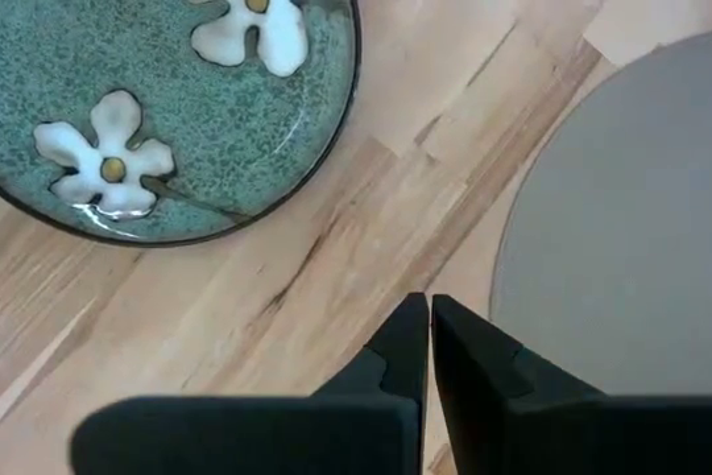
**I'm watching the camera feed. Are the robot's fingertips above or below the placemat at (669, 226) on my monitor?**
below

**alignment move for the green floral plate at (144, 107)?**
left by 5.7 inches / up by 1.8 inches

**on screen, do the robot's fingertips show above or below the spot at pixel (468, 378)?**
above

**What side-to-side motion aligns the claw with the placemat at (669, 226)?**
right by 6.9 inches

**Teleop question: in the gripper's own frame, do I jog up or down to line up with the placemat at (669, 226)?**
down

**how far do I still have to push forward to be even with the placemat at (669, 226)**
~7.0 inches

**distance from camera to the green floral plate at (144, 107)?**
~8.9 inches

